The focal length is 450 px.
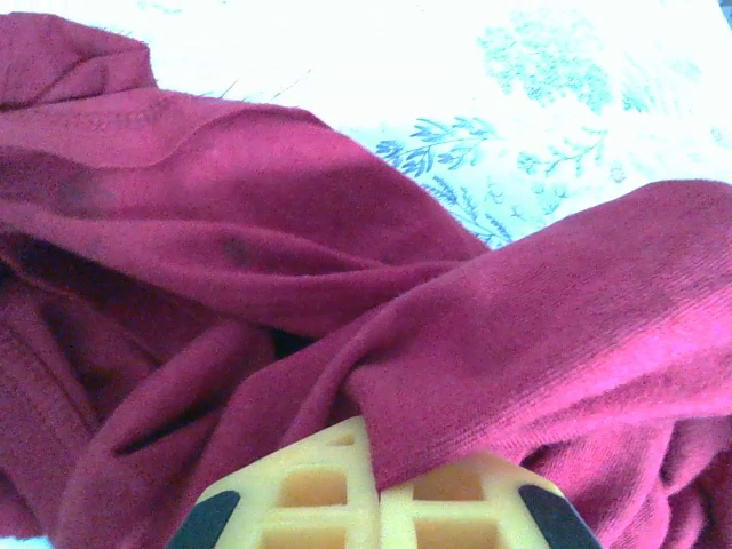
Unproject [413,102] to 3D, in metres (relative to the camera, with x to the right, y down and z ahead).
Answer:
(0.026, -0.104, 0.267)

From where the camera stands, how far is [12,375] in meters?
0.129

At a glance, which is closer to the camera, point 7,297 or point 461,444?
point 461,444

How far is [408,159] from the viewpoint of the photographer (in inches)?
10.04

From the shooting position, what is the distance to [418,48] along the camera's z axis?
0.280m

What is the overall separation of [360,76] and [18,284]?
0.196 meters

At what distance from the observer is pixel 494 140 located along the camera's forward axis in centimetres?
28.9

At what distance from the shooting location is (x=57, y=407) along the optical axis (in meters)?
0.130

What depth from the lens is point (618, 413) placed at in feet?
0.264

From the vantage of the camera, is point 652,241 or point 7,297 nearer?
point 652,241

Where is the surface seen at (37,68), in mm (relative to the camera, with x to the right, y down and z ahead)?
(-120, -75, 160)

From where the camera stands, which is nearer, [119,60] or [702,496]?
[702,496]

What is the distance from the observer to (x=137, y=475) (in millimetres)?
116

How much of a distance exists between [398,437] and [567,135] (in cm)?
31.6

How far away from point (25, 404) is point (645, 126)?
44.2 centimetres

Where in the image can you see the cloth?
[342,251]

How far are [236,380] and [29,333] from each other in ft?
0.208

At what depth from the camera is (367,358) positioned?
0.093m
